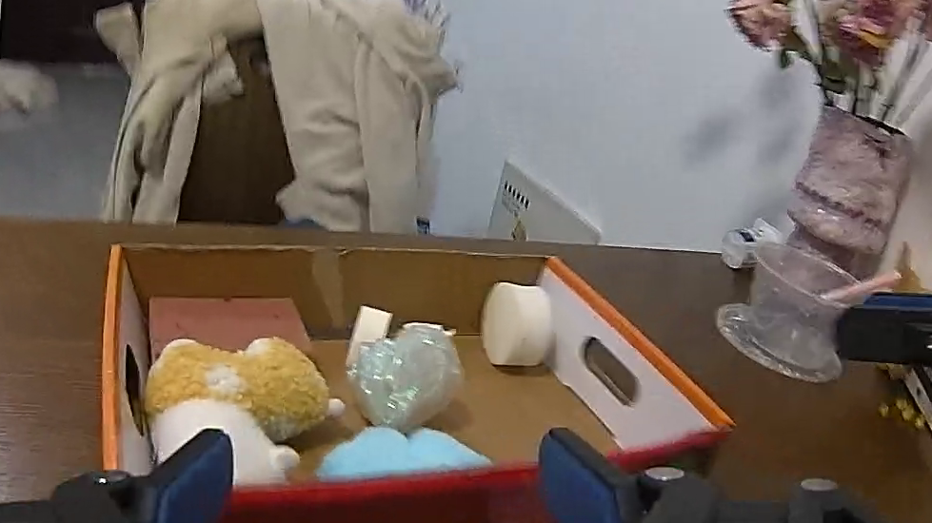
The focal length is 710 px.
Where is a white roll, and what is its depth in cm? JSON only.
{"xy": [518, 323], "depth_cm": 49.2}
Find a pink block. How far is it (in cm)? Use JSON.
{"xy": [226, 320], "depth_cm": 44.8}
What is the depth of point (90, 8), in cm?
413.0
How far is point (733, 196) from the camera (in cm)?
100.0
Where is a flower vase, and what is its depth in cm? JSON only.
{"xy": [849, 195], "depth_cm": 67.2}
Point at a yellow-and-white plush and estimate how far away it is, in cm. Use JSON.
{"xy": [240, 385], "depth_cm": 35.7}
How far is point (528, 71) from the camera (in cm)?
161.4
